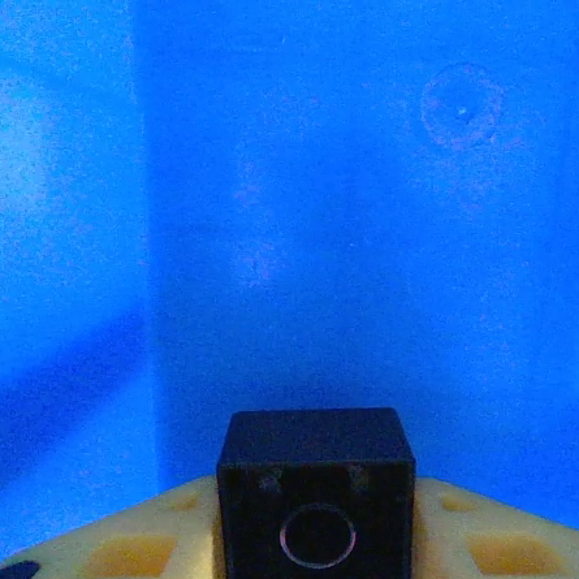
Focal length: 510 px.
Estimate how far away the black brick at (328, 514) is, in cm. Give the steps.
Physical span ≈ 3.0 cm
Endpoints: (220, 517), (411, 512)
Span in pixels = sqrt((411 - 220)^2 + (517 - 512)^2) = 191 px
Distance = focal length * physical span / span in pixels = 510 * 3.0 / 191 = 8.0 cm
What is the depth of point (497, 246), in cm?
10.0
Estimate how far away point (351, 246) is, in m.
0.103
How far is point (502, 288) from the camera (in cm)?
10.3
